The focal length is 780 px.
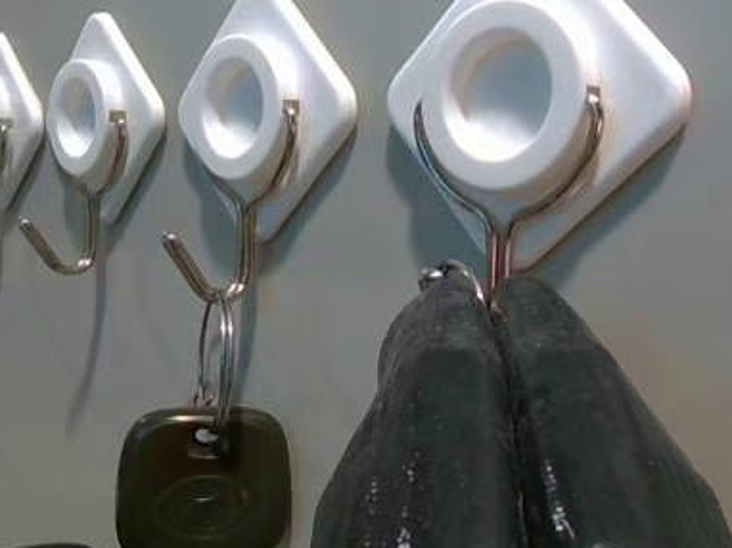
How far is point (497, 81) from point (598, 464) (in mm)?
73

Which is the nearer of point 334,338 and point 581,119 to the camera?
point 581,119

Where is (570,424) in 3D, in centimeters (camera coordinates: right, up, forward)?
(1.7, -1.3, 6.7)

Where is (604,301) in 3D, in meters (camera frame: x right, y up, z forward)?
(0.035, -0.004, 0.115)

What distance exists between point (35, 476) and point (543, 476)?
0.736ft

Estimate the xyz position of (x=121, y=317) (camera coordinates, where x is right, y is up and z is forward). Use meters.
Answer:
(-0.062, -0.011, 0.208)

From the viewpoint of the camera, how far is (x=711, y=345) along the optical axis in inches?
4.13

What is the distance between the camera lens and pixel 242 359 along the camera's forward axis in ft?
0.57

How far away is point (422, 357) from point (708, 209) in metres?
0.05

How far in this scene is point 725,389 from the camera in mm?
104

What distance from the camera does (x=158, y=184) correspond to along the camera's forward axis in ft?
0.64

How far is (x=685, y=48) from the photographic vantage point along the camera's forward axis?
104 millimetres

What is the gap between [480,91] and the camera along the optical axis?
123 millimetres

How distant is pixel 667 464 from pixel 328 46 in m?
0.11

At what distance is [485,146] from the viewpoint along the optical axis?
0.12 metres

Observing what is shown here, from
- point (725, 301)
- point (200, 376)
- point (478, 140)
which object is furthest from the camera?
point (200, 376)

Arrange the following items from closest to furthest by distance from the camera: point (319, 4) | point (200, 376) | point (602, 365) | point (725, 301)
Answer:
point (602, 365) < point (725, 301) < point (319, 4) < point (200, 376)

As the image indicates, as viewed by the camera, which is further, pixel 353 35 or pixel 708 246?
pixel 353 35

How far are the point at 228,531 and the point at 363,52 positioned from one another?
0.10m

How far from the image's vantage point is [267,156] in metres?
0.16

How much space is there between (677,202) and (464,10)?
4.6 cm

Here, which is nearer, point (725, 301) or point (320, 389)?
point (725, 301)

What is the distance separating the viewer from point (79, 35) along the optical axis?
0.699 feet
